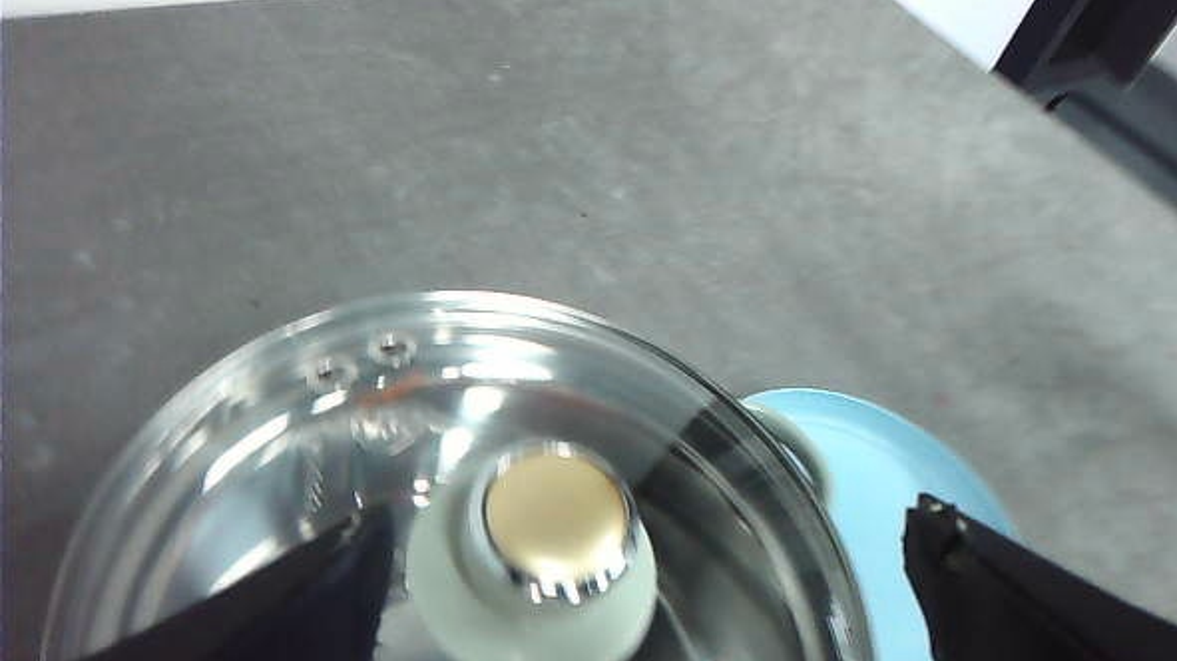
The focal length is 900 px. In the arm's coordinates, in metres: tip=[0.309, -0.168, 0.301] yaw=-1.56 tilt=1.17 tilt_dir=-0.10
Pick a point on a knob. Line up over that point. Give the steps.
Knob: pixel (542, 552)
Spot straight below the gripper: below the image
Error right in the image ≈ -0.005 m
Error up in the image ≈ 0.051 m
Image right, in the arm's axes = (cos(yaw), sin(yaw)) = (cos(-1.56), sin(-1.56)) = (0.011, -1.000)
Image up, in the arm's axes = (-sin(yaw), cos(yaw)) = (1.000, 0.011)
Move = error right × image right + error up × image up = -0.005 × (0.011, -1.000) + 0.051 × (1.000, 0.011) = (0.051, 0.006) m
Target = tip + move = (0.309, -0.168) + (0.051, 0.006) = (0.360, -0.162) m
Distance to move = √(0.051² + 0.006²) = 0.051 m
Lined up before moving (within 0.02 m)? 0.051 ≥ 0.02, so no
